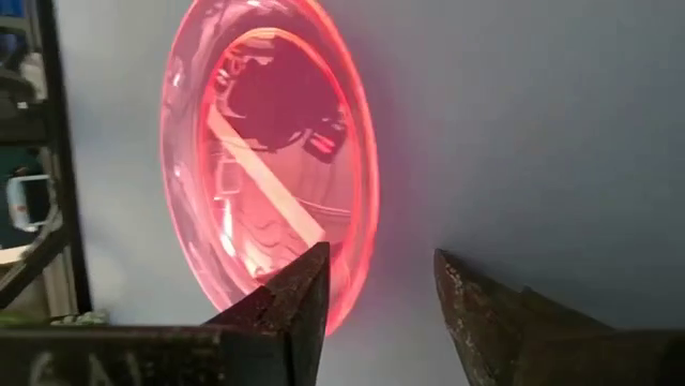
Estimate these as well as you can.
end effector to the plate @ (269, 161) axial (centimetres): 6.2
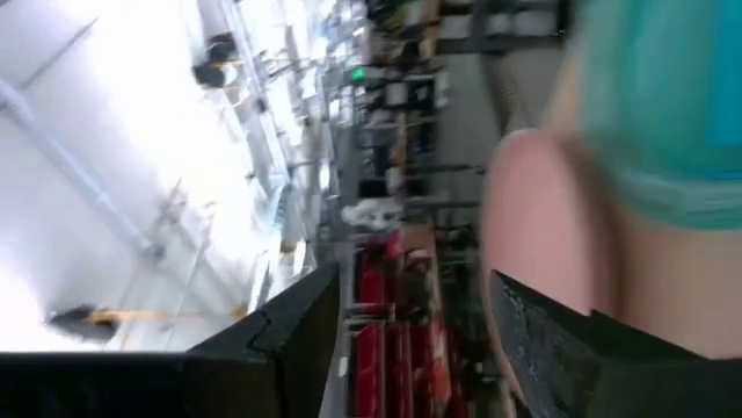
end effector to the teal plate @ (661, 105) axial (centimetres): 7.7
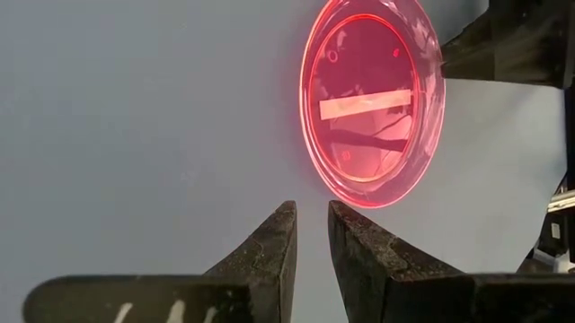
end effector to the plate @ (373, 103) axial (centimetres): 12.3
